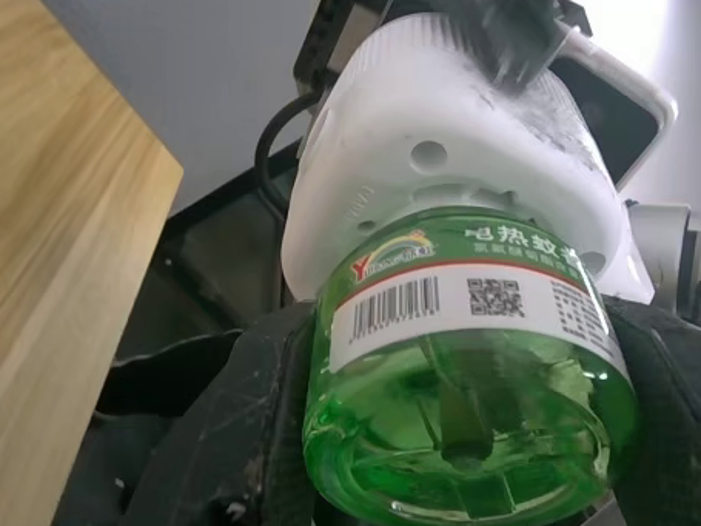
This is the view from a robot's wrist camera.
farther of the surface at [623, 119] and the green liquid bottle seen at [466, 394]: The surface at [623, 119].
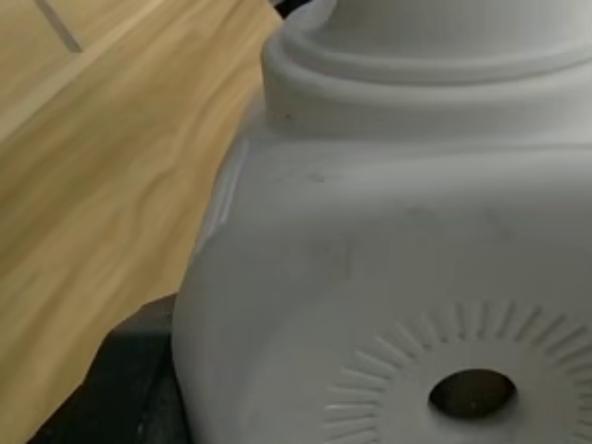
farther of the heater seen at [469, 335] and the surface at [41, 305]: The surface at [41, 305].
